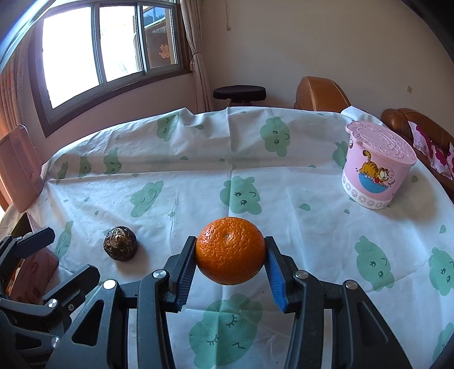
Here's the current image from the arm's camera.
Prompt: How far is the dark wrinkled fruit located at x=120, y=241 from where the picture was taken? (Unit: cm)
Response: 13.9cm.

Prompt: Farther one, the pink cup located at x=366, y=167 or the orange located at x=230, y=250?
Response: The pink cup.

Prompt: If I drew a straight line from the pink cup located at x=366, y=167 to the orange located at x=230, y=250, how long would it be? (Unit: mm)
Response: 169mm.

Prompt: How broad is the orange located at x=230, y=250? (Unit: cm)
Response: 4.2cm.

